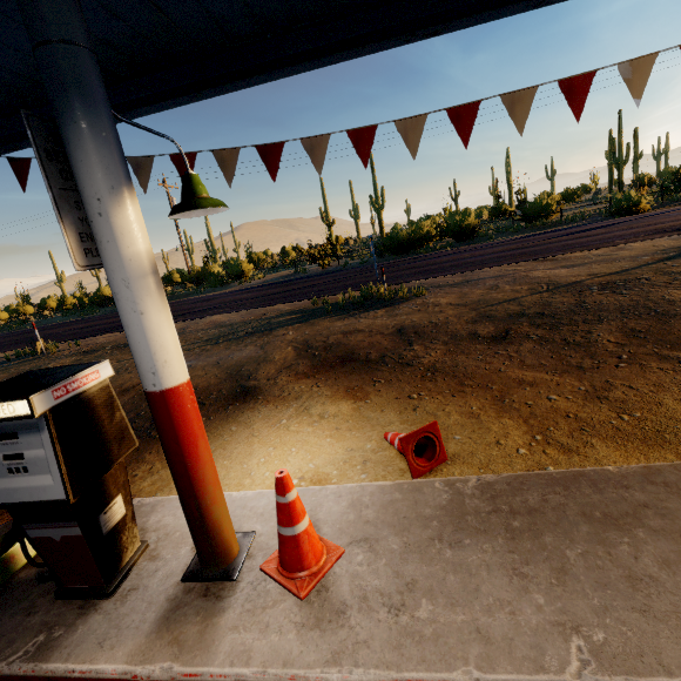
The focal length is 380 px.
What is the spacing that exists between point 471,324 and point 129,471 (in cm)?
600

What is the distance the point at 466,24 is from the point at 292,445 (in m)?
4.70

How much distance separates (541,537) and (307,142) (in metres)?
4.04

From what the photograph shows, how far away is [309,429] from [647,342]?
4.74 meters

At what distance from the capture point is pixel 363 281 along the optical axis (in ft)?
47.5

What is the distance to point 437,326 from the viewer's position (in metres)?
7.41

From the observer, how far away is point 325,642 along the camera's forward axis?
2.07m

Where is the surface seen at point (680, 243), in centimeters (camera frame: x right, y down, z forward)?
(899, -258, 1012)

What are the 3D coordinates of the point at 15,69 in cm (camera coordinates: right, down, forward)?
(-304, -253, 337)

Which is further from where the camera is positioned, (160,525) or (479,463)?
(479,463)

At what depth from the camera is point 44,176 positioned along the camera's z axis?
1850 mm

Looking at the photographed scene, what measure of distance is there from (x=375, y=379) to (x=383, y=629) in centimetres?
372

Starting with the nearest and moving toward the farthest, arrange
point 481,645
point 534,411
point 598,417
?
point 481,645, point 598,417, point 534,411

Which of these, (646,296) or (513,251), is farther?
(513,251)

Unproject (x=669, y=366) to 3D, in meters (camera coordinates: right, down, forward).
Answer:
(3.91, 0.31, 4.57)

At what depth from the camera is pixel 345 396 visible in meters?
5.30

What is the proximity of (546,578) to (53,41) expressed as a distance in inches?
151

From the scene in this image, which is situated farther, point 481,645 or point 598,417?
point 598,417

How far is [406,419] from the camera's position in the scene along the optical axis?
447 centimetres

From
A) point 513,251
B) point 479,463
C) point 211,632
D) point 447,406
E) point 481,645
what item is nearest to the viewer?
point 481,645

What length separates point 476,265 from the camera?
12.7 metres

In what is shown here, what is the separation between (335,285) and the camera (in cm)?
1477

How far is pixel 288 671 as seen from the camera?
6.45 ft
